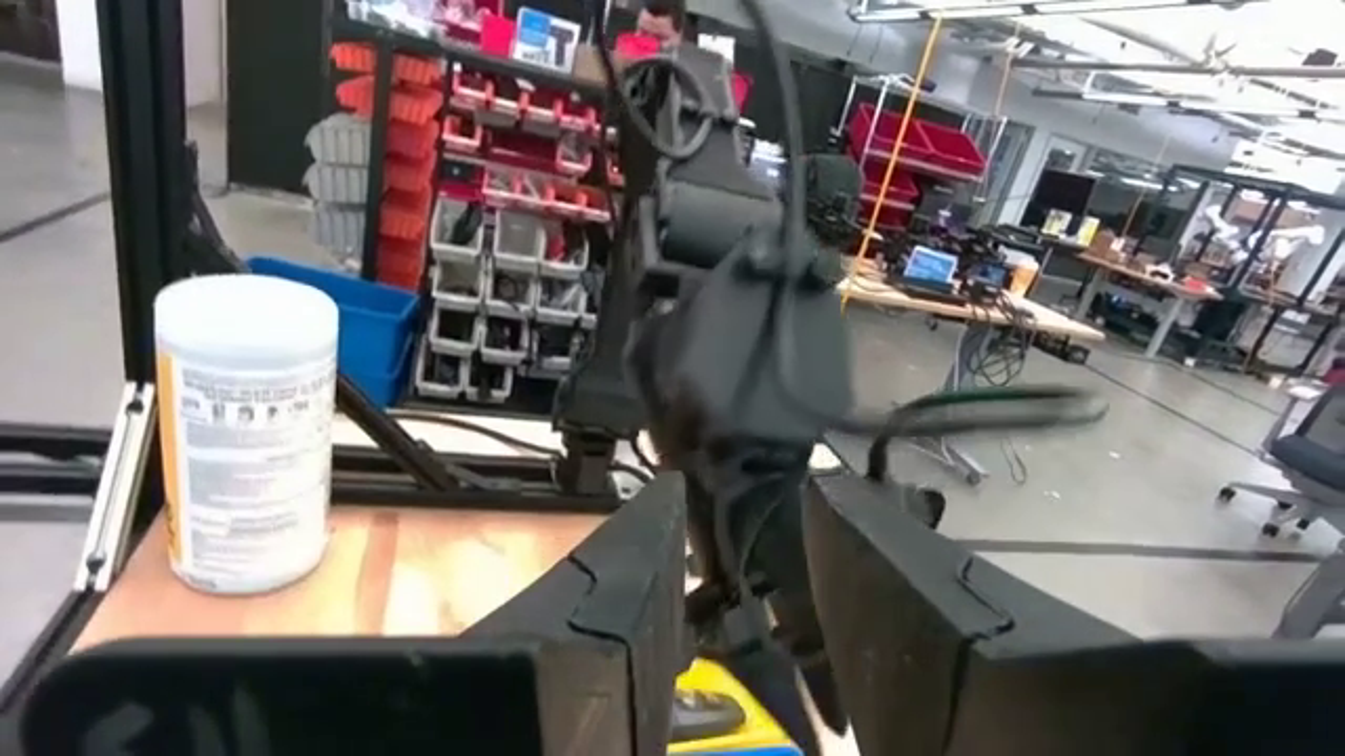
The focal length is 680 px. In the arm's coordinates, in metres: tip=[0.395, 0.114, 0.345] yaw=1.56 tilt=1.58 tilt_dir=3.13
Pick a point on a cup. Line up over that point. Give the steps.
Cup: at (251, 429)
Going straight down, the gripper lands: below the picture
Error right in the picture ~ -0.262 m
Error up in the picture ~ 0.306 m
Picture right, in the arm's axes = (cos(yaw), sin(yaw)) = (cos(1.56), sin(1.56)) = (0.011, 1.000)
Picture up, in the arm's axes = (-sin(yaw), cos(yaw)) = (-1.000, 0.011)
Move = error right * picture right + error up * picture up = -0.262 * (0.011, 1.000) + 0.306 * (-1.000, 0.011) = (-0.309, -0.259) m
New position = tip + move = (0.395, 0.114) + (-0.309, -0.259) = (0.086, -0.145) m
Distance to move = sqrt((-0.309)**2 + (-0.259)**2) = 0.403 m
Lined up to begin with (within 0.02 m)? 0.403 >= 0.02, so no
